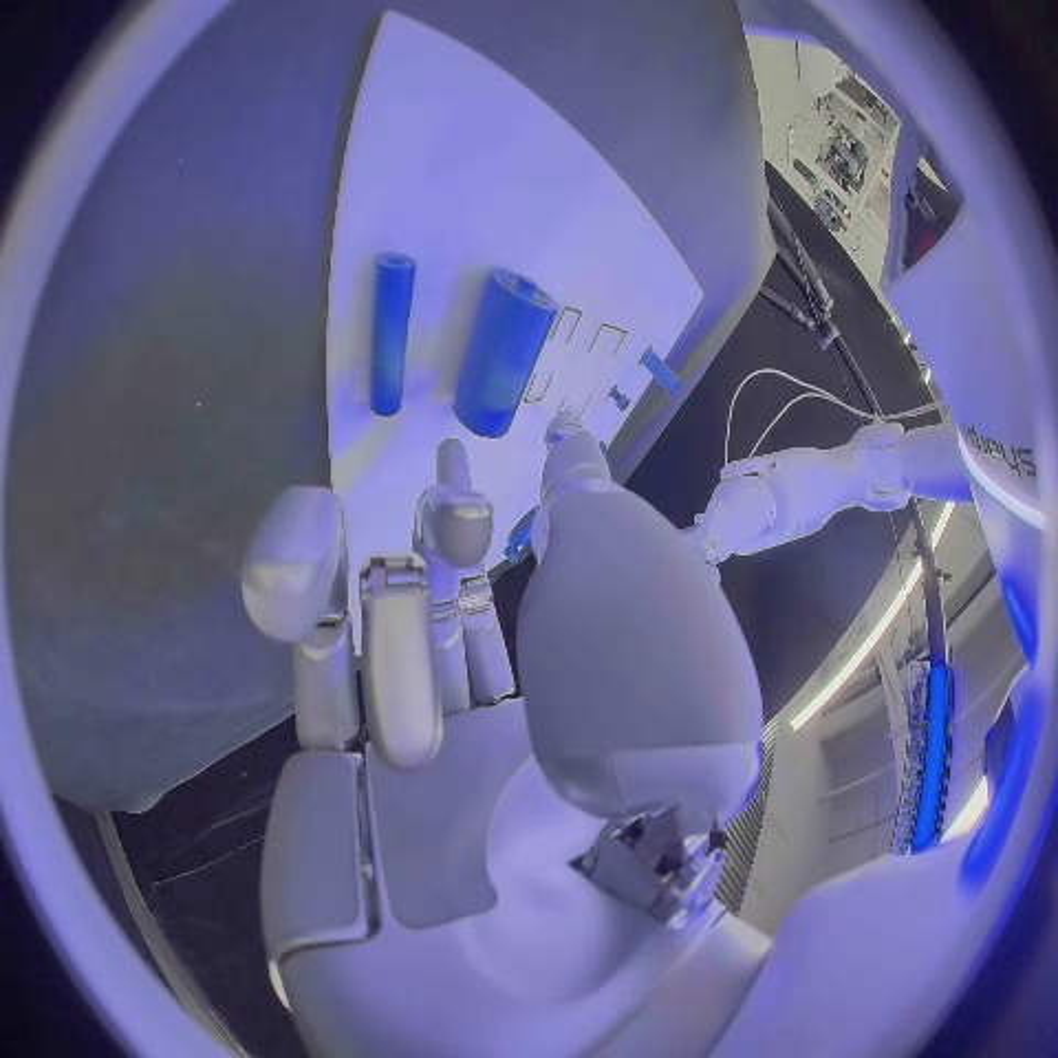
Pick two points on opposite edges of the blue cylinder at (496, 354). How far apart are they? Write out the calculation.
Physical span ≈ 3.0 cm
Opposite edges: (469, 343), (533, 369)
Span in the image = √((533 − 469)² + (369 − 343)²) = 69 px
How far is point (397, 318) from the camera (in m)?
0.09
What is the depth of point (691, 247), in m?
0.20
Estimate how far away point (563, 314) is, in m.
0.14
